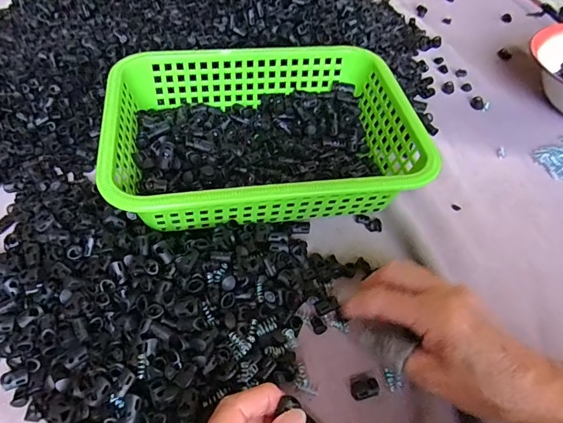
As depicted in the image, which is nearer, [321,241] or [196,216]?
[196,216]

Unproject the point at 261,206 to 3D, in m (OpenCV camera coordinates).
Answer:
(-0.019, -0.004, 0.375)

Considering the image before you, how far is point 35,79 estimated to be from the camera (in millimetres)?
518

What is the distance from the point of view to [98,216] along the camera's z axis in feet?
1.24

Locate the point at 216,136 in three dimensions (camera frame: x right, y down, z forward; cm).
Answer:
(-7.0, -8.0, 44.0)

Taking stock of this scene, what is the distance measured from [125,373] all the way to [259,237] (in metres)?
0.16

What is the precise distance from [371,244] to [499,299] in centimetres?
12.2

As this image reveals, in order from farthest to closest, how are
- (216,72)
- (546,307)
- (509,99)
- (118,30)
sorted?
1. (509,99)
2. (118,30)
3. (216,72)
4. (546,307)

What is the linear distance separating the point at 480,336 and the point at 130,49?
0.50 meters

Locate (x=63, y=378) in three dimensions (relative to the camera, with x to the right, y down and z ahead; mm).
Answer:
(-162, 124, 299)

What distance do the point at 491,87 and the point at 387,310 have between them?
49.5cm

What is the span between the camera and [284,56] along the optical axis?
47.9 centimetres

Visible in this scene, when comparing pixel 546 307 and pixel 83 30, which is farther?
pixel 83 30

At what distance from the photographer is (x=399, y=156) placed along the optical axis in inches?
16.73

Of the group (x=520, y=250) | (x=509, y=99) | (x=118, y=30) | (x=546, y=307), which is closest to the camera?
(x=546, y=307)

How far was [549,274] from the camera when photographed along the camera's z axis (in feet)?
1.37

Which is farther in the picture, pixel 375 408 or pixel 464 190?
pixel 464 190

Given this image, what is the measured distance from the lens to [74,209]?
0.40 meters

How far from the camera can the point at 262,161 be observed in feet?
1.47

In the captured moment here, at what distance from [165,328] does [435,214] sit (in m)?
0.29

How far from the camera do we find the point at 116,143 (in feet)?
1.21

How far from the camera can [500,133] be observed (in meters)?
0.57

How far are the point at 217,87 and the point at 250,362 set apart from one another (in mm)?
316
